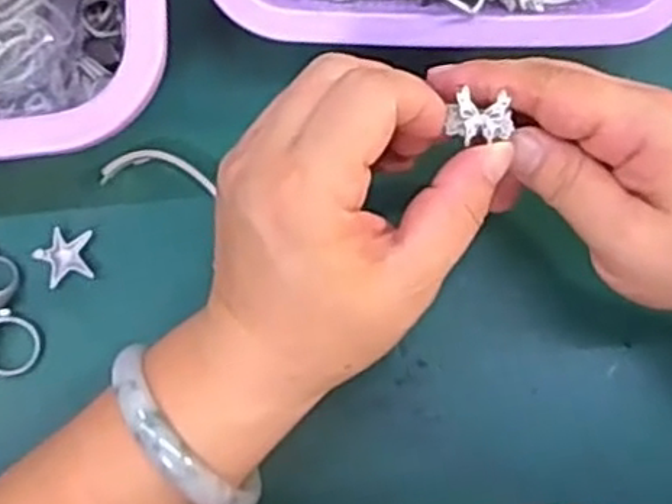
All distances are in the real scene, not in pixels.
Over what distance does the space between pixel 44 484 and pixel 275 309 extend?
10.0cm

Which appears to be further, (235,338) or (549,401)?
(549,401)

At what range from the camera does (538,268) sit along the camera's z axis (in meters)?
0.361

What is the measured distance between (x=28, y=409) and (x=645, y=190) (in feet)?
0.830

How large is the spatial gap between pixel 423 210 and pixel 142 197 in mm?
151

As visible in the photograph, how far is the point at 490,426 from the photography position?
352mm

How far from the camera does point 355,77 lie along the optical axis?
25.3 cm

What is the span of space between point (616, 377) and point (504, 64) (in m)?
0.147

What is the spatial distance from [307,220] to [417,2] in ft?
0.454

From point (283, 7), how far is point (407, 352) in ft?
0.480

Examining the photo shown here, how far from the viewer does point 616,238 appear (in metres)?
0.272

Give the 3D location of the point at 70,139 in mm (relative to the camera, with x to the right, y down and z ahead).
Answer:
(-90, -38, 303)

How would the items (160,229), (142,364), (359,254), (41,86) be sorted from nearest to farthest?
1. (359,254)
2. (142,364)
3. (41,86)
4. (160,229)

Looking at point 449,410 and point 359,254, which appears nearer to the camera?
point 359,254

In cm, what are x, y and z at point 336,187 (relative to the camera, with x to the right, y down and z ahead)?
(0.0, -1.8, 24.8)

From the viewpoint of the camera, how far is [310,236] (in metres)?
0.250

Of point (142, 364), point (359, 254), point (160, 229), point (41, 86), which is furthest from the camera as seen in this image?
point (160, 229)

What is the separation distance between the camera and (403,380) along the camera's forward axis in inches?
14.09

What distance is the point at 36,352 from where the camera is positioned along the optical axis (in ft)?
1.200

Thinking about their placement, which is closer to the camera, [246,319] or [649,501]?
[246,319]

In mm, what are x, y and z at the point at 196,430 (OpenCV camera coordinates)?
(-43, 55, 280)

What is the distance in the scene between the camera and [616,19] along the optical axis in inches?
12.78

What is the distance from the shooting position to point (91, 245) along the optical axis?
37.2 centimetres
